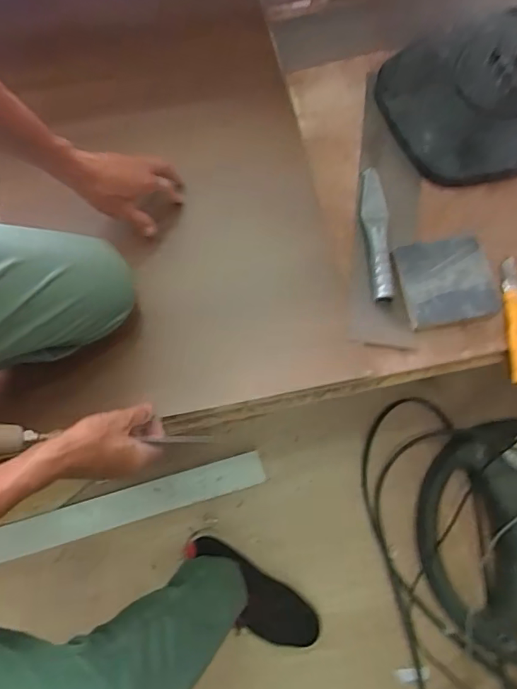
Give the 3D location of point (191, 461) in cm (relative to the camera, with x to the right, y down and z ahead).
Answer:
(-12.3, 21.5, 89.0)

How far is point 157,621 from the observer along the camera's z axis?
0.549 metres

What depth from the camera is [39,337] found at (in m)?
0.501

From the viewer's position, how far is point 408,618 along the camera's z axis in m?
0.835

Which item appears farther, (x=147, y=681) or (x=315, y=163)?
(x=315, y=163)

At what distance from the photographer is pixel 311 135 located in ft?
2.433

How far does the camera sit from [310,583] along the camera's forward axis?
83.5cm

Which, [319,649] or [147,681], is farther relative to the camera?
[319,649]

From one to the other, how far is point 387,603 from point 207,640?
0.408m

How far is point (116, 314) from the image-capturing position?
0.555 meters

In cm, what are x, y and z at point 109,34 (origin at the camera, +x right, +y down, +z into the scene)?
(-23.7, -49.3, 76.9)

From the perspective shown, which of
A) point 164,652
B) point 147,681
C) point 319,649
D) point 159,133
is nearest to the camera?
point 147,681

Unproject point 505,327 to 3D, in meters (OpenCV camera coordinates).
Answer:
(0.322, -0.022, 0.631)

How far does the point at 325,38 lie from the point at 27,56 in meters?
0.494

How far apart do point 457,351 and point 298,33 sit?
0.601 meters

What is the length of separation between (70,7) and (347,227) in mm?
634

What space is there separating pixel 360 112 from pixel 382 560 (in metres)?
0.749

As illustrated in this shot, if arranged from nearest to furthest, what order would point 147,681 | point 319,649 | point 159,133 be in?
point 147,681, point 159,133, point 319,649

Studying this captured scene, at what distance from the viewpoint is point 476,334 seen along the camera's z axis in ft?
2.040

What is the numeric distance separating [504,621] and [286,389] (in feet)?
1.836

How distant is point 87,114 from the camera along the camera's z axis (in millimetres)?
727

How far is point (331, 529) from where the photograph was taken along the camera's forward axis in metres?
0.863

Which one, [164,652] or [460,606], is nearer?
[164,652]
